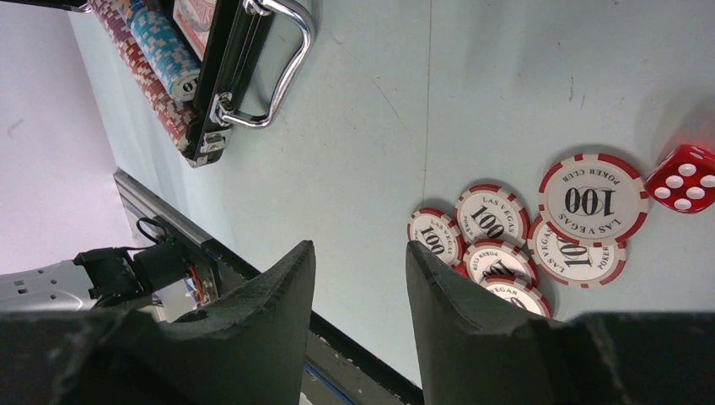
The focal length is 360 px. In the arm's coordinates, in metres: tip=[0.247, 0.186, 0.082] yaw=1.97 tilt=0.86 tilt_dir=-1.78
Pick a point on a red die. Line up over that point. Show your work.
Red die: at (681, 180)
Going straight down, the gripper lands at: (455, 192)
Gap right in the picture ≈ 0.090 m
Gap up in the picture ≈ 0.035 m
Picture right, in the arm's axes = (cos(yaw), sin(yaw)) = (cos(1.97), sin(1.97)) = (-0.389, 0.921)
Picture up, in the arm's axes = (-sin(yaw), cos(yaw)) = (-0.921, -0.389)
Move = gap right × picture right + gap up × picture up = 0.090 × (-0.389, 0.921) + 0.035 × (-0.921, -0.389) = (-0.067, 0.069) m
Goal = tip + move = (0.247, 0.186) + (-0.067, 0.069) = (0.180, 0.255) m
Length of the move = √((-0.067)² + 0.069²) = 0.096 m
Lined up to begin with (within 0.02 m)? 0.096 ≥ 0.02, so no
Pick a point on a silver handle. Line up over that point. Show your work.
Silver handle: at (222, 107)
Going straight down, the gripper lands at: (455, 192)
Gap right in the picture ≈ -0.180 m
Gap up in the picture ≈ 0.031 m
Picture right, in the arm's axes = (cos(yaw), sin(yaw)) = (cos(1.97), sin(1.97)) = (-0.389, 0.921)
Picture up, in the arm's axes = (-sin(yaw), cos(yaw)) = (-0.921, -0.389)
Move = gap right × picture right + gap up × picture up = -0.180 × (-0.389, 0.921) + 0.031 × (-0.921, -0.389) = (0.041, -0.178) m
Goal = tip + move = (0.247, 0.186) + (0.041, -0.178) = (0.288, 0.008) m
Length of the move = √(0.041² + (-0.178)²) = 0.183 m
Lined up to begin with (within 0.02 m)? 0.183 ≥ 0.02, so no
